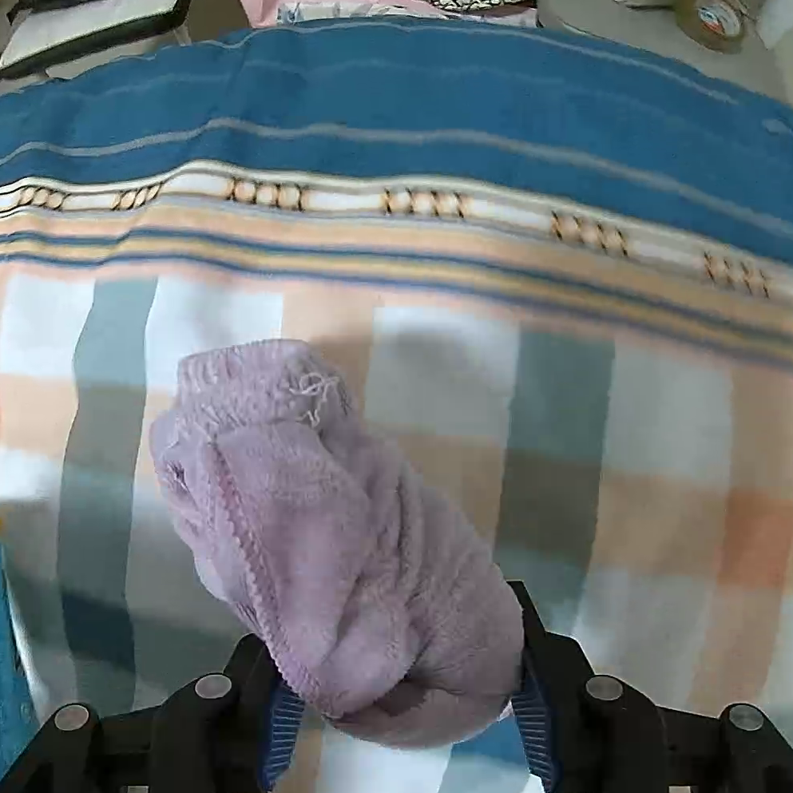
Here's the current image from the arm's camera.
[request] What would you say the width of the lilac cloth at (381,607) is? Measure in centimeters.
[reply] I'd put it at 4.1 cm.
